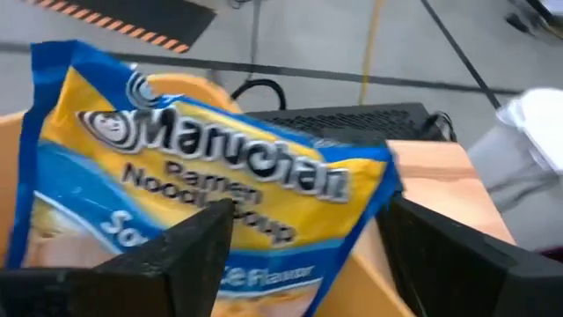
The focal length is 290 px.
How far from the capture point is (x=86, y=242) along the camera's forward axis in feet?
0.350

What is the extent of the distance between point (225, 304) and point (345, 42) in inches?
79.77

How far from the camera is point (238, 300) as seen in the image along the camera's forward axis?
11.3 cm

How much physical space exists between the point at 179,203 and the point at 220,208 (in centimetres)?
2.1

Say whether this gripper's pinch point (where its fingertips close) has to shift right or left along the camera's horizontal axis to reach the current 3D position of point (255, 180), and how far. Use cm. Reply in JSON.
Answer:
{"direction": "left", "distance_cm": 2.0}

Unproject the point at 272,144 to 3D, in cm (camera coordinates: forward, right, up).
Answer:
(10.1, -0.4, 0.5)

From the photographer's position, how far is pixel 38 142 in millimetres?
103

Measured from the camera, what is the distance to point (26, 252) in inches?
4.38

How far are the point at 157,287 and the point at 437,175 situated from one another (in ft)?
0.865

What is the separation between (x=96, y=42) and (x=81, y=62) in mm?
1696

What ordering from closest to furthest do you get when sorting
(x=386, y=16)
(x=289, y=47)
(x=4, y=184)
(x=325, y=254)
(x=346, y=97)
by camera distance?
(x=325, y=254)
(x=4, y=184)
(x=346, y=97)
(x=289, y=47)
(x=386, y=16)

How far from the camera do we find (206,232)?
78 millimetres

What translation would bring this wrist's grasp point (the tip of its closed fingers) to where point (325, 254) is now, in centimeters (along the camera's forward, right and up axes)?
(0.4, 0.7, -1.9)

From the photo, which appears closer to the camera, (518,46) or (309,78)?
(309,78)

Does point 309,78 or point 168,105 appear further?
point 309,78

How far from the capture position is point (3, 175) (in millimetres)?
132

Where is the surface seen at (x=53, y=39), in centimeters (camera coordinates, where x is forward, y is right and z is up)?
(138.9, -113.2, 59.4)

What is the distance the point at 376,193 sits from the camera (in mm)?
109

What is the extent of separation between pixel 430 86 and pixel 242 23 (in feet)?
4.173

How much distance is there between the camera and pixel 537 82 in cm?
213.8

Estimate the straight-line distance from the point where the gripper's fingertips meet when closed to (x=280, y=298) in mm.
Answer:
40

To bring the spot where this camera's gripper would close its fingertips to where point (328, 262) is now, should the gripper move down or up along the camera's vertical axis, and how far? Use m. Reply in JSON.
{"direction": "down", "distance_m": 0.023}

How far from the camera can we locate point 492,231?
23.8 cm

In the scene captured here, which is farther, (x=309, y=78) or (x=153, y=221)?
(x=309, y=78)

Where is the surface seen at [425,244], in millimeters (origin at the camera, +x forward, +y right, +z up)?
(83, 42, -25)

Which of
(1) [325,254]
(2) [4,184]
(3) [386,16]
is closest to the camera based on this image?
(1) [325,254]

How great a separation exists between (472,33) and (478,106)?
100.6 cm
